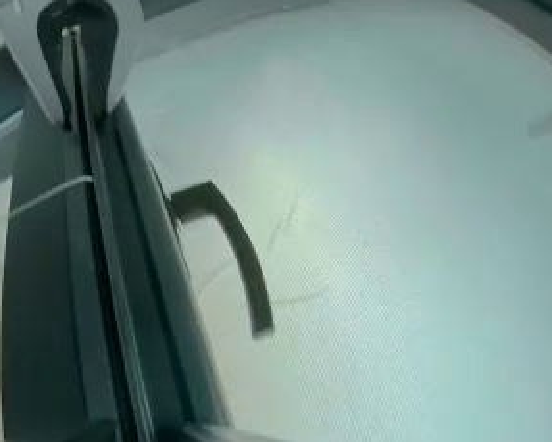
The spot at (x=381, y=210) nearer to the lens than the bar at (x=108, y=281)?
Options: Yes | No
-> No
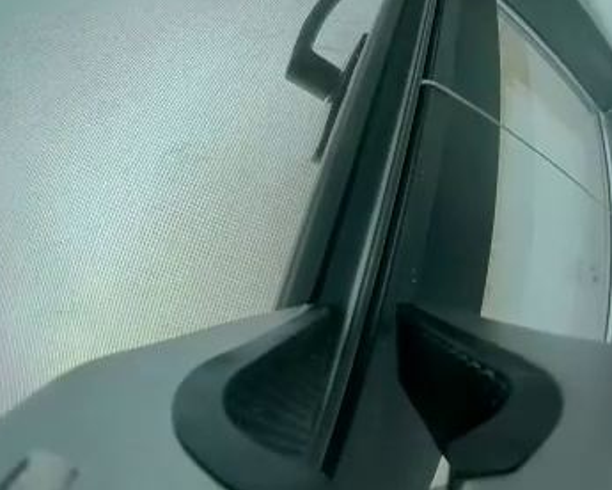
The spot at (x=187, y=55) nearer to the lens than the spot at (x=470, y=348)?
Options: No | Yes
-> No
